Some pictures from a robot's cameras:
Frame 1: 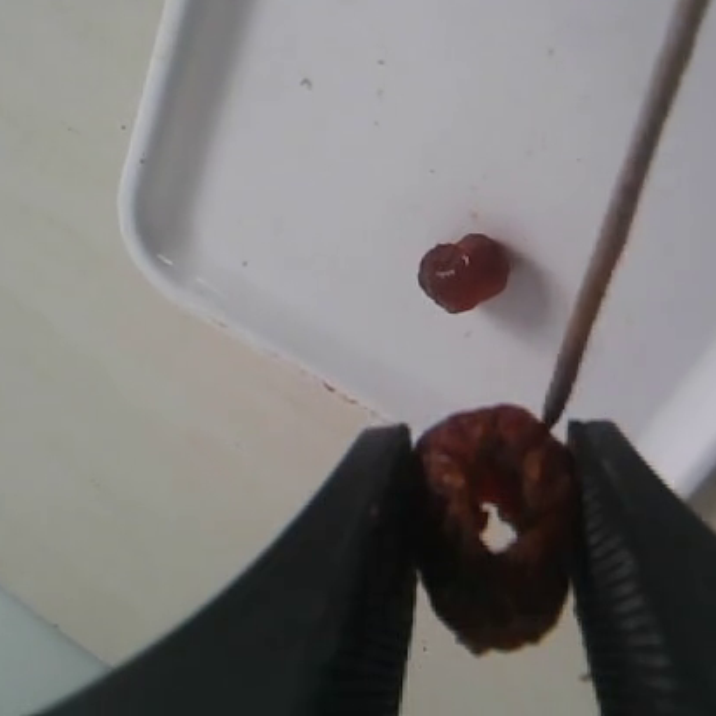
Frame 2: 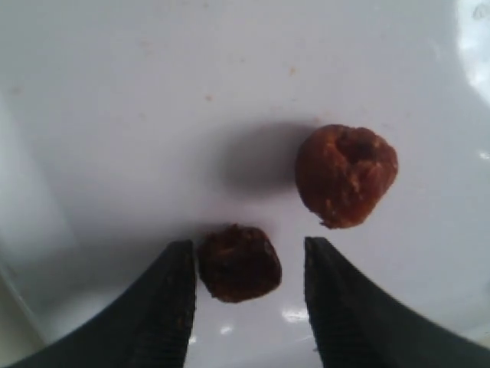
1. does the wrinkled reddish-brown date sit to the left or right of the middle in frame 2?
Right.
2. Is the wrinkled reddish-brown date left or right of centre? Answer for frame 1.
Right.
